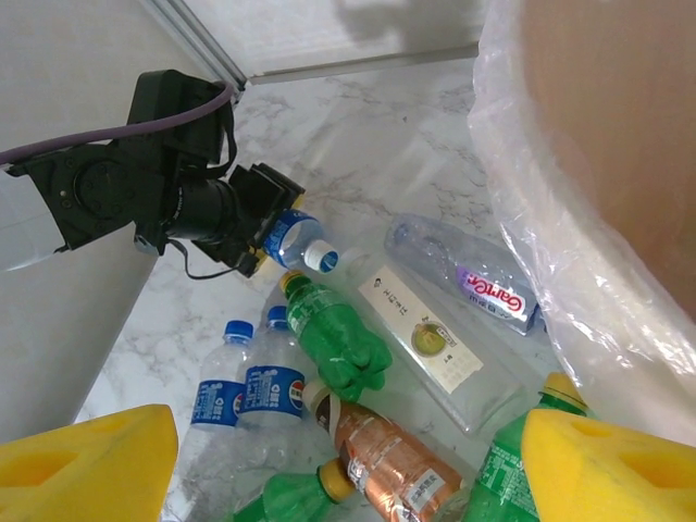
> Suppose someone exchanges the positions of the green Sprite bottle @ [501, 495] and the blue cap @ [240, 328]; where would the blue cap @ [240, 328] sit relative to the green Sprite bottle @ [501, 495] in the photo, right or left?
right
> On a slide of this picture viewed from its reverse side, which way from the blue cap @ [240, 328] is the green Sprite bottle @ [501, 495], left or right?
left
> If the green Sprite bottle @ [501, 495] and the blue cap @ [240, 328] were towed in a line straight toward the camera, would the blue cap @ [240, 328] be in front?
no
> If I tell someone to run a cable straight from the camera to one object, which needs less cable, the blue cap @ [240, 328] or the green Sprite bottle @ [501, 495]?
the green Sprite bottle
